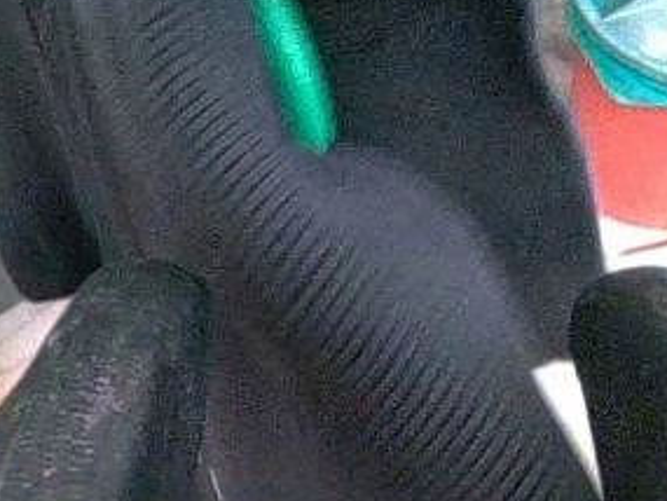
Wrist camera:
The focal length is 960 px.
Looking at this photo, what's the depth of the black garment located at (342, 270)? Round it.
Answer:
Roughly 9 centimeters.
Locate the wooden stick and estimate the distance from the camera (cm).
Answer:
I'd need a view that shows the wooden stick, and this one doesn't.
